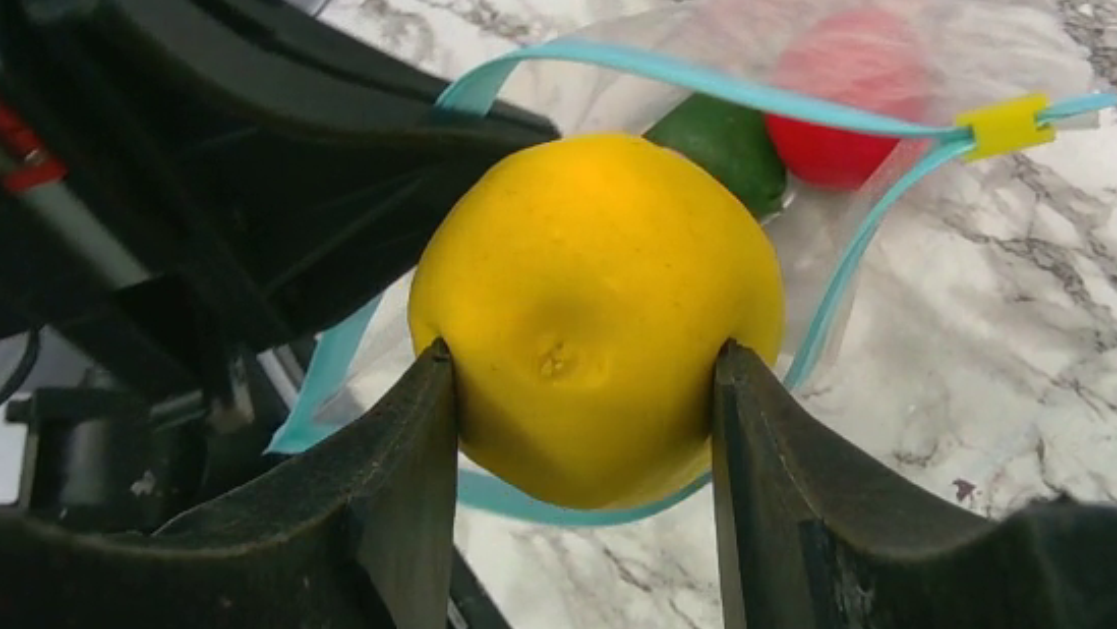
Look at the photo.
Query: what is distance of the round yellow fruit to the camera
(a) 13 cm (b) 6 cm (c) 9 cm
Result: (a)
Query: Would you mind estimating how wide the round yellow fruit is?
(a) 3 cm (b) 6 cm
Result: (b)
